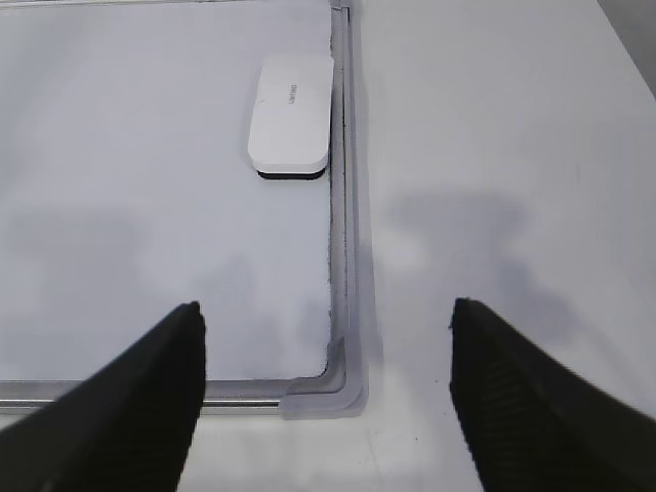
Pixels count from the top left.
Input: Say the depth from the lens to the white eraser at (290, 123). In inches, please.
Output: 15.1 inches
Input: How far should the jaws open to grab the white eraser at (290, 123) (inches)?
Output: 2.4 inches
